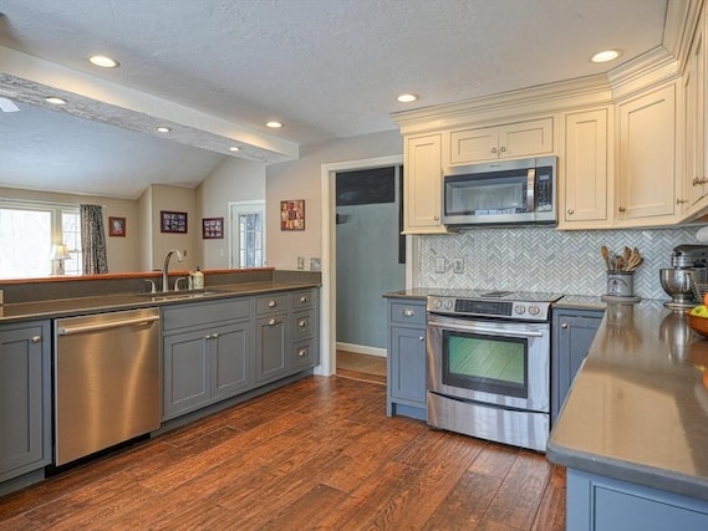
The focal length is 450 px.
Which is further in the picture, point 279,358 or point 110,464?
point 279,358

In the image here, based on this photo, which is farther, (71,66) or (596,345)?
(71,66)

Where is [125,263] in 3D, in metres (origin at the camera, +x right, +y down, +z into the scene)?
(-3.82, -0.04, 7.52)

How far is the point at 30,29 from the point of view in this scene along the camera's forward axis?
2.13 m

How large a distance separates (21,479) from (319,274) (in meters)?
2.64

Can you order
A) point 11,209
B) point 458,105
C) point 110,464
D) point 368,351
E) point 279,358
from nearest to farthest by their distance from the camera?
point 110,464 < point 458,105 < point 279,358 < point 368,351 < point 11,209

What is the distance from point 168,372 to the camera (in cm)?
291

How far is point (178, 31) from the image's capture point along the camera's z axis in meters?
2.17

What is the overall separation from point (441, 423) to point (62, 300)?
2.56 m

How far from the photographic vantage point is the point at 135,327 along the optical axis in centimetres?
265

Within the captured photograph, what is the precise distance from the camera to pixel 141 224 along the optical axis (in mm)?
7670

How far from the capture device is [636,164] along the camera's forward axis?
2585mm

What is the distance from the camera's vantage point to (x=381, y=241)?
16.7 ft

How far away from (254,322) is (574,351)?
230 centimetres

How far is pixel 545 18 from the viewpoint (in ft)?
6.64

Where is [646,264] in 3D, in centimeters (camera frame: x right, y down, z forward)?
(190, -1, 289)

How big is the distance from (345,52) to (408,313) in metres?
1.74

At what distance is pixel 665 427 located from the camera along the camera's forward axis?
30.8 inches

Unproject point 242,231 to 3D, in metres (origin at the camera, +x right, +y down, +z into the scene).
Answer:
(-1.84, -0.55, 7.39)

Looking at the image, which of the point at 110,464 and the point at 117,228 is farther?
the point at 117,228

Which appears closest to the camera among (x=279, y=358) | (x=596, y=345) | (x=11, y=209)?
(x=596, y=345)

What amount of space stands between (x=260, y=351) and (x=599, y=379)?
9.62 feet

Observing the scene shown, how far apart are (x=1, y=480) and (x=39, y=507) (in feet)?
0.75
